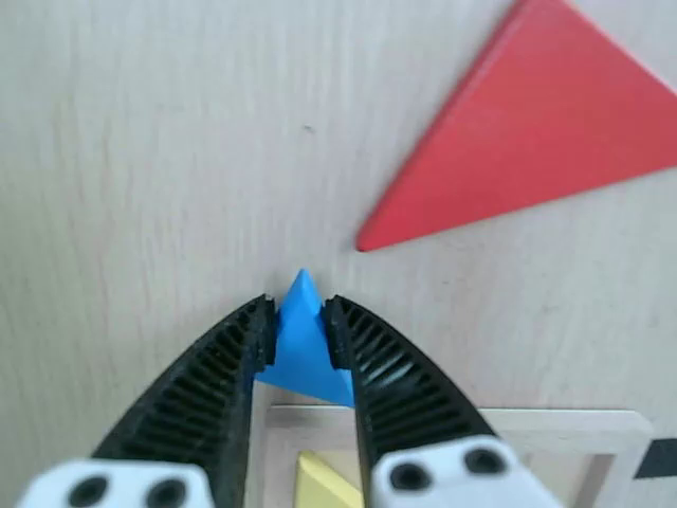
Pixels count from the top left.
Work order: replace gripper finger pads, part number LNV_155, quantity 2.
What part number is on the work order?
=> LNV_155
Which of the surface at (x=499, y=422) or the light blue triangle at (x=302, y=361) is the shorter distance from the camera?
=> the light blue triangle at (x=302, y=361)
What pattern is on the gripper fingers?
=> The black gripper fingers have a row of ridges along them.
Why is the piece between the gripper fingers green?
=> The piece between the gripper fingers is actually blue, not green.
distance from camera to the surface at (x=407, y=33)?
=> approximately 11.0 centimeters
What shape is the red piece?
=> A triangle.
